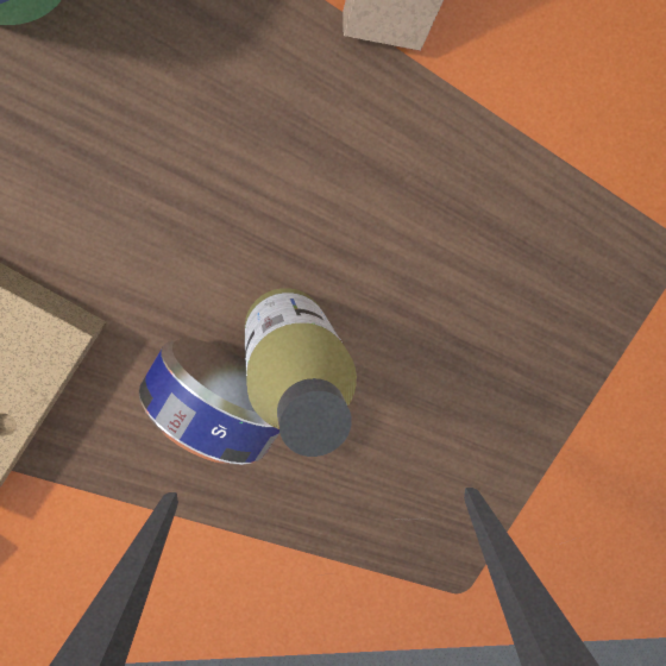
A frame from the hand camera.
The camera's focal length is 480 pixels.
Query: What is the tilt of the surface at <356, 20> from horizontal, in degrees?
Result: 55
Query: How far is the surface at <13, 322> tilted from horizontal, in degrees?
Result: 0
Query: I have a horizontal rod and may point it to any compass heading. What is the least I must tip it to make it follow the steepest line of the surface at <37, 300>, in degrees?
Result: 89
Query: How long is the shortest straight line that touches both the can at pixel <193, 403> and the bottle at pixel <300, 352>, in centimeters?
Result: 0.5
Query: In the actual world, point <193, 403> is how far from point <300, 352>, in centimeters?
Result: 6.8
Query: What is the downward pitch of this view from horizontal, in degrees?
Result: 69
